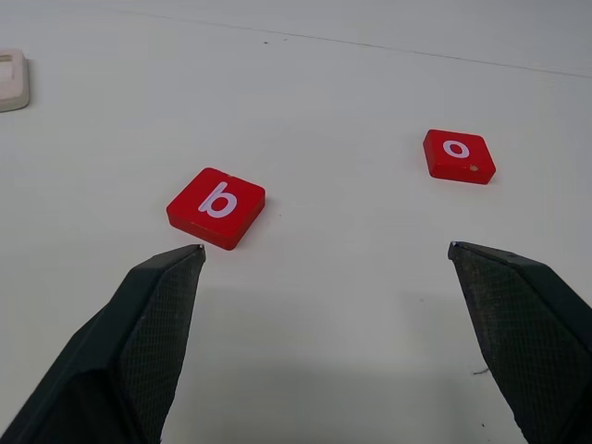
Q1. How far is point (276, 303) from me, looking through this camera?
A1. 13 centimetres

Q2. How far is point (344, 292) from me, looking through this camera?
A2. 13 centimetres

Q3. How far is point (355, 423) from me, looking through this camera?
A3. 11 centimetres

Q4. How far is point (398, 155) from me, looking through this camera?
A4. 19 centimetres

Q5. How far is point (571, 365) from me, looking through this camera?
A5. 6 centimetres

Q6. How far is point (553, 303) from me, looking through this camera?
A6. 7 centimetres

